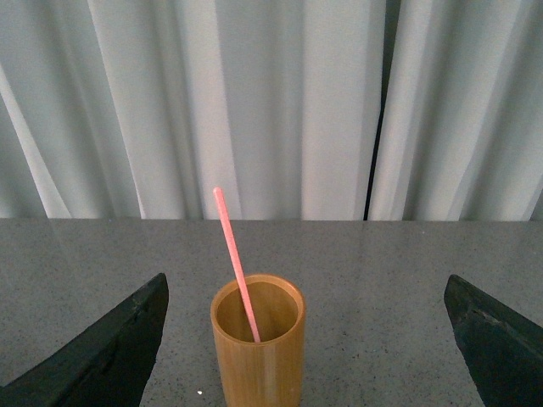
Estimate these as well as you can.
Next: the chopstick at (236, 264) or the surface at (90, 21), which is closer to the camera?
The chopstick at (236, 264)

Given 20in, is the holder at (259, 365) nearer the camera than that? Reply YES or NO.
YES

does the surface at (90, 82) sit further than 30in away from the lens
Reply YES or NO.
NO

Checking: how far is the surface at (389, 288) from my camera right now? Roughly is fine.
19in

